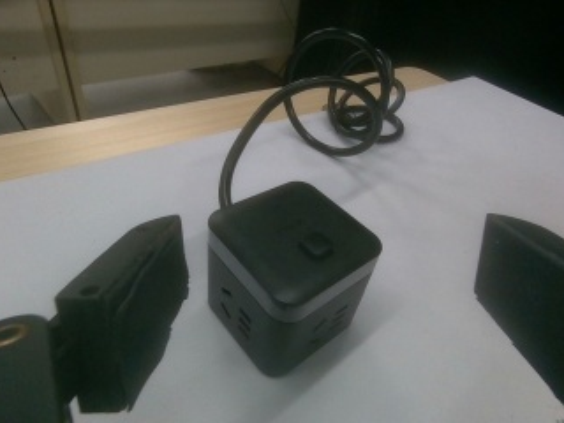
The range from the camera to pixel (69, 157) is 0.31 m.
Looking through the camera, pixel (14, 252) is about 0.21 m away.
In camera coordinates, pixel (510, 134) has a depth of 0.41 m.
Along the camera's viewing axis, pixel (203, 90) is 1.69 m out.
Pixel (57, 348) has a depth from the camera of 0.06 m.
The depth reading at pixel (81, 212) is 0.24 m.
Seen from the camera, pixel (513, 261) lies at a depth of 0.08 m.
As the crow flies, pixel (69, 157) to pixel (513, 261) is 0.32 m.
